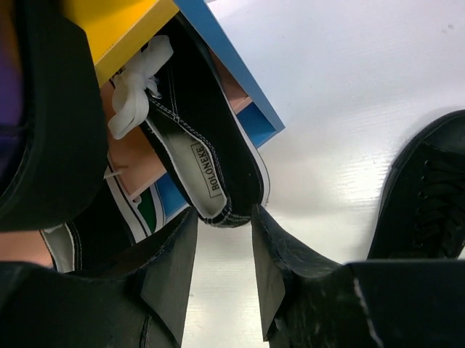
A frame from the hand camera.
> If the arm must approach the shoe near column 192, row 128 from the side without crossing over the black sneaker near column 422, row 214 in the image, should it come from the right or left?
[A] right [B] left
[B] left
> Pushing the black sneaker over toward the shoe: left or right, camera view?
[A] left [B] right
[A] left
> Would a stick that only spans the distance from the camera to the black sneaker be long enough to touch the shoe from the camera?
[A] yes [B] no
[A] yes
> Starting a slow upward pan at the bottom of the picture, which would a viewer see before the other: the black sneaker or the shoe?
[A] the black sneaker [B] the shoe
[A] the black sneaker
> In a nearest-first ordering of the shoe and the black sneaker by distance from the camera, would placing the black sneaker second be correct or wrong?
[A] wrong [B] correct
[B] correct
> With a gradient filter shading the upper part of the frame, which of the black sneaker or the shoe receives heavier shading?
[A] the black sneaker [B] the shoe
[B] the shoe
